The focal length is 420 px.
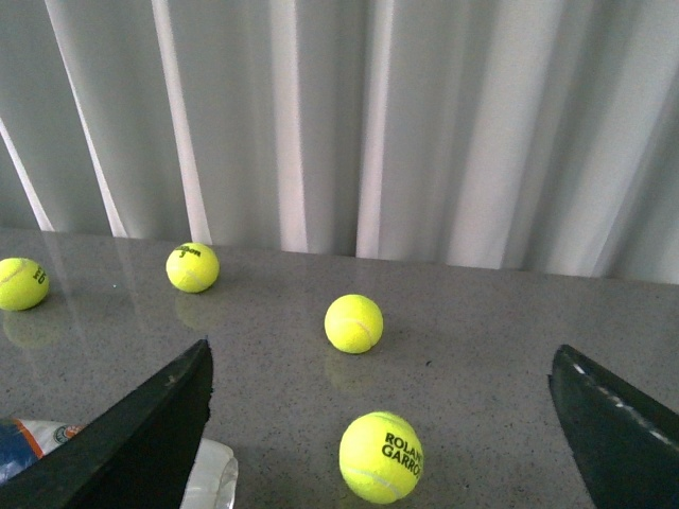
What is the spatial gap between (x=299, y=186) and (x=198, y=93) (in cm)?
18.6

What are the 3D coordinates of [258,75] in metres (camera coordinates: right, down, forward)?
(-0.114, -0.256, 0.585)

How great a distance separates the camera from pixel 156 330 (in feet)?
1.701

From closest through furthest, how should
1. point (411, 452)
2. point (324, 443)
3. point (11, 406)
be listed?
point (411, 452)
point (324, 443)
point (11, 406)

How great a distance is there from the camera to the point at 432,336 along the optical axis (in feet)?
1.715

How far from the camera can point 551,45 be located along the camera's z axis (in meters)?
0.512

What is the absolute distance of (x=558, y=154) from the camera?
2.041 feet

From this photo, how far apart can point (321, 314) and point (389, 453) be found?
26.1 cm

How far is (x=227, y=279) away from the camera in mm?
618

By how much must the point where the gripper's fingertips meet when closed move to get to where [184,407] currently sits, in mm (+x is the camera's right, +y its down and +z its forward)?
(-39, 7, -17)

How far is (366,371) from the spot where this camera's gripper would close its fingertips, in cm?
38.2

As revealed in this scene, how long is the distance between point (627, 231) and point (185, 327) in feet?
2.217

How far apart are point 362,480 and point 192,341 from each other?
28.0 centimetres

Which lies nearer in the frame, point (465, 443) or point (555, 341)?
point (465, 443)

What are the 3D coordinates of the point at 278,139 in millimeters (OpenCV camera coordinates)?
(-90, -175, 615)

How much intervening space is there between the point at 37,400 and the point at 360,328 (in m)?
0.336

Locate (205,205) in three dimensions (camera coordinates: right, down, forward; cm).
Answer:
(-21.2, -8.6, 66.2)

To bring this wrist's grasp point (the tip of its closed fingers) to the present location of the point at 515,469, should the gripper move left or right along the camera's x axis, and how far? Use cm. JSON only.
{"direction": "right", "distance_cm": 14.7}

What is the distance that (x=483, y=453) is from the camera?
1.258 ft

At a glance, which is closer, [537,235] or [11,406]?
[11,406]

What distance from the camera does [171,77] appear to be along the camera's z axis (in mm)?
552

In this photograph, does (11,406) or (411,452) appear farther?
(11,406)

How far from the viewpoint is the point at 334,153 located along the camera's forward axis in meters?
0.628

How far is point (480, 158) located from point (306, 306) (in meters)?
0.324

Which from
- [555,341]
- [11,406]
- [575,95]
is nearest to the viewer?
[11,406]

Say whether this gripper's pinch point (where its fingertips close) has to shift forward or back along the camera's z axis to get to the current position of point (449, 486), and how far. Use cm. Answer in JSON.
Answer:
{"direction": "forward", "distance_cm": 25.6}

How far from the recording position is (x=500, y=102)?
557mm
